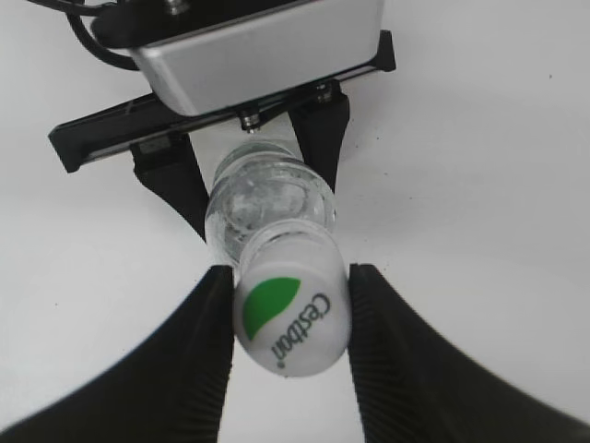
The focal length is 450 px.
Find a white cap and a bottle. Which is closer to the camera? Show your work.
White cap: pixel (291, 308), depth: about 11.0 cm
Bottle: pixel (271, 211), depth: about 17.2 cm
Depths: 11.0 < 17.2
Closer: white cap
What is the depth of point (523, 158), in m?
0.321
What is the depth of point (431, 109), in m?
0.304
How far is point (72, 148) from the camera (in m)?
0.201
